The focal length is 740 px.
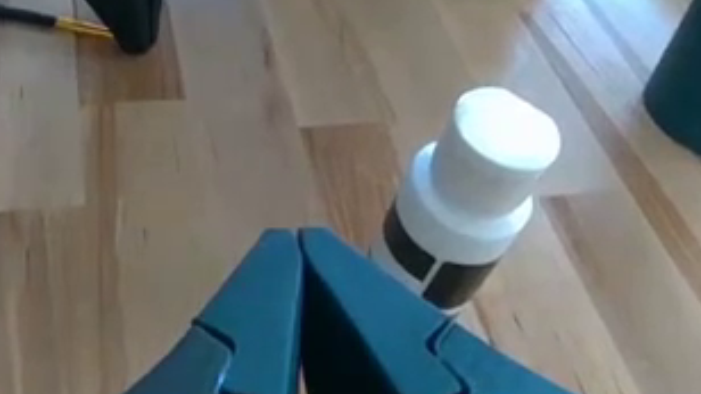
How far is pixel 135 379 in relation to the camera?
0.745ft

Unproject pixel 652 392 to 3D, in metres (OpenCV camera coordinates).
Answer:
(0.100, 0.065, 0.274)

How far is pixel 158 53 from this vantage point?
310 mm

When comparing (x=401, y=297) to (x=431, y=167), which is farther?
(x=431, y=167)

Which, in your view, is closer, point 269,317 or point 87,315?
point 269,317

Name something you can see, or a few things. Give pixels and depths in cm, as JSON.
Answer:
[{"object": "white-capped bottle", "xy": [472, 199], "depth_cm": 19.3}, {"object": "yellowish ferrule", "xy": [83, 26], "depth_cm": 30.5}]

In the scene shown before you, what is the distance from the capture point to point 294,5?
13.87 inches

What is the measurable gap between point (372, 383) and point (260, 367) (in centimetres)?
1.1

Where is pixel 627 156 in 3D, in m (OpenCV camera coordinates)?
(0.118, -0.019, 0.343)

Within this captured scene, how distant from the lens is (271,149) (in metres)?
0.29

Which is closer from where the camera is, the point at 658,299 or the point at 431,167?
the point at 431,167

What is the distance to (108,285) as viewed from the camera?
0.793 feet

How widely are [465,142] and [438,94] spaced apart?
0.521 ft

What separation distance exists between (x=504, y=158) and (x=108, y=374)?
135 mm

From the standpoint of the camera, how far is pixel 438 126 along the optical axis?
326 mm

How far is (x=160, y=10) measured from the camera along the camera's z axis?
12.27 inches

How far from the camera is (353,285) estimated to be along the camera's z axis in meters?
0.09

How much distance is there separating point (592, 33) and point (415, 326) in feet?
1.15
